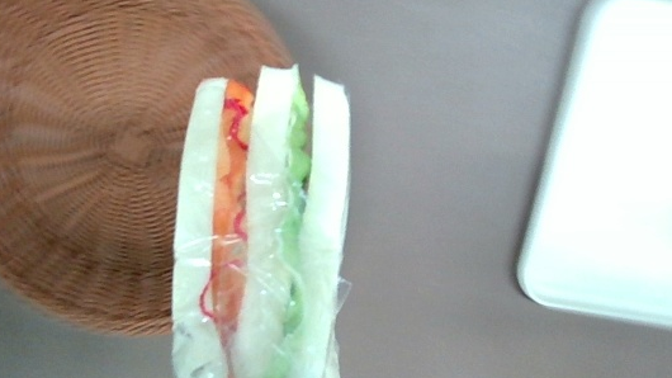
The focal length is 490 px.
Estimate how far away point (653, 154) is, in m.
0.40
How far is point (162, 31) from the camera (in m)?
0.38
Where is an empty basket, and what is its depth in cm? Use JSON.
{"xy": [77, 131], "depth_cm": 40.2}
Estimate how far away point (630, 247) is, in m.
0.42
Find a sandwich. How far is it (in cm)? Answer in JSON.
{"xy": [263, 269], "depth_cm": 11.3}
